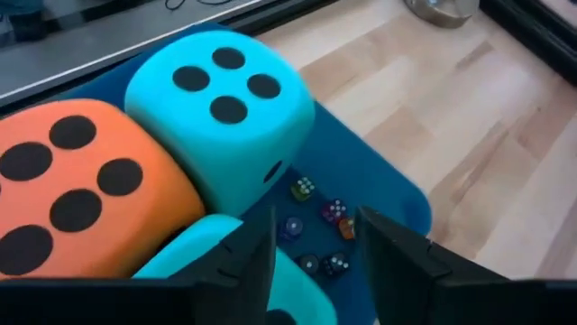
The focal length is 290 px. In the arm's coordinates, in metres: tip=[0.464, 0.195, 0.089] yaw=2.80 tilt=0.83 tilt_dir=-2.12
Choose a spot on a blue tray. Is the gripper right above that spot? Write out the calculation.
Blue tray: pixel (353, 176)
Spot straight below the gripper: (274, 258)
Error right in the image ≈ 0.045 m
Error up in the image ≈ 0.047 m
Image right, in the arm's axes = (cos(yaw), sin(yaw)) = (cos(2.80), sin(2.80)) = (-0.942, 0.335)
Image up, in the arm's axes = (-sin(yaw), cos(yaw)) = (-0.335, -0.942)
Move = error right × image right + error up × image up = 0.045 × (-0.942, 0.335) + 0.047 × (-0.335, -0.942) = (-0.058, -0.029) m
Goal = tip + move = (0.464, 0.195) + (-0.058, -0.029) = (0.406, 0.166) m
Length of the move = √((-0.058)² + (-0.029)²) = 0.065 m
Lined up (within 0.02 m)? 0.065 ≥ 0.02, so no
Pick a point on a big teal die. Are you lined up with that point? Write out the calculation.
Big teal die: pixel (219, 99)
Spot straight below the gripper: (274, 258)
Error right in the image ≈ -0.042 m
Error up in the image ≈ 0.058 m
Image right, in the arm's axes = (cos(yaw), sin(yaw)) = (cos(2.80), sin(2.80)) = (-0.942, 0.335)
Image up, in the arm's axes = (-sin(yaw), cos(yaw)) = (-0.335, -0.942)
Move = error right × image right + error up × image up = -0.042 × (-0.942, 0.335) + 0.058 × (-0.335, -0.942) = (0.020, -0.069) m
Goal = tip + move = (0.464, 0.195) + (0.020, -0.069) = (0.484, 0.126) m
Length of the move = √(0.020² + (-0.069)²) = 0.072 m
Lined up (within 0.02 m)? 0.072 ≥ 0.02, so no
